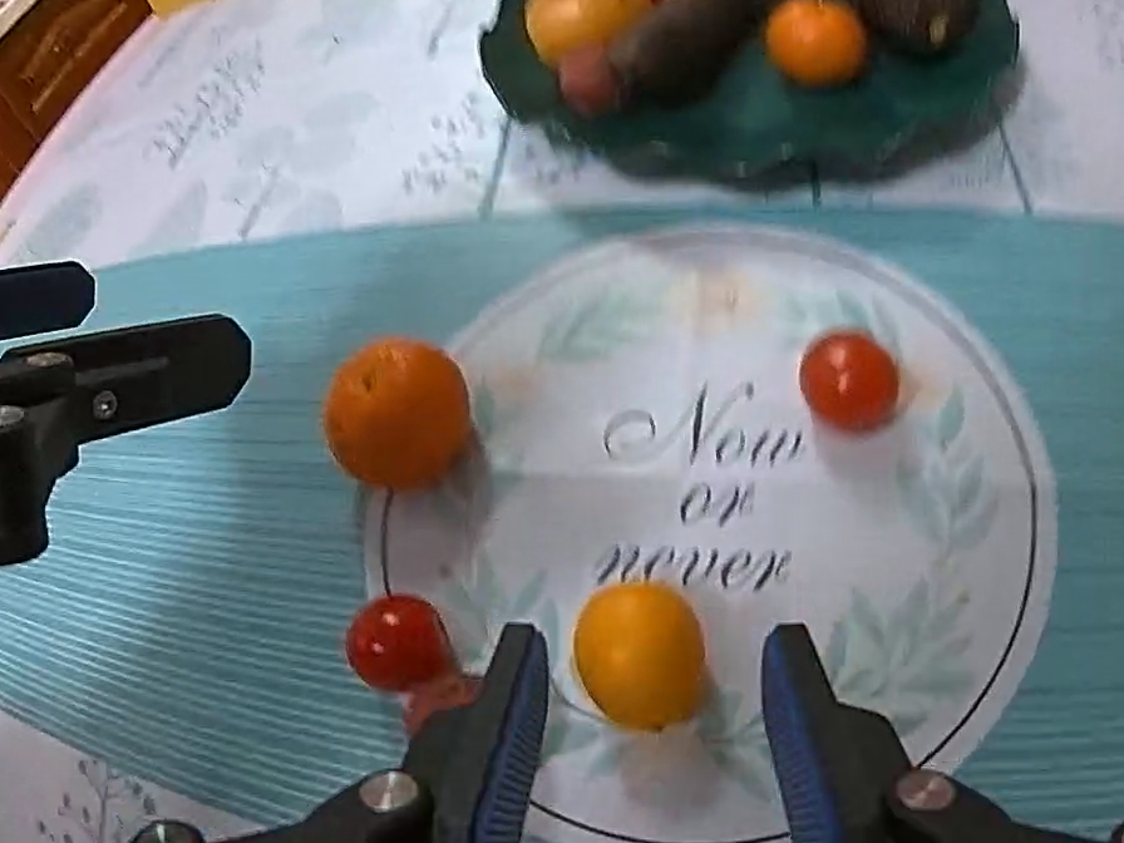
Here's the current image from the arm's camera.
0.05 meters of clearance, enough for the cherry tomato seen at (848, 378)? yes
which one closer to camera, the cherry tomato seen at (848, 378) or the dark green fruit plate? the cherry tomato
